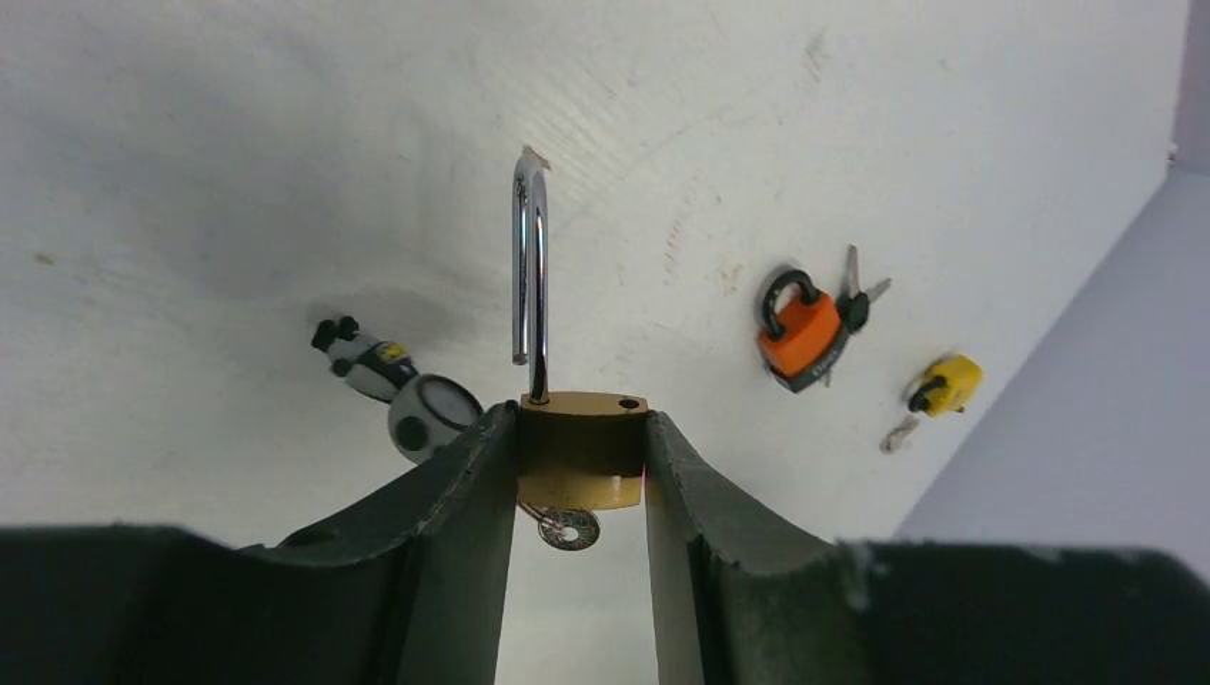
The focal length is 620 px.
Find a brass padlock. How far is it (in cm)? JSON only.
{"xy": [581, 435], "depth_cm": 13.9}
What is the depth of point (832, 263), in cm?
33.3
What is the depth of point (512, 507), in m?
0.137
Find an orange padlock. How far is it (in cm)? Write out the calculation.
Position in the image: (804, 336)
Edges: (761, 352), (835, 303)
Size in pixels = sqrt((835 - 761)**2 + (352 - 303)**2) = 89 px
True size ~ 4.5 cm
Depth = focal length * true size / size in pixels = 620 * 4.5 / 89 = 31.3 cm
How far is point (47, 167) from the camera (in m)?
0.127
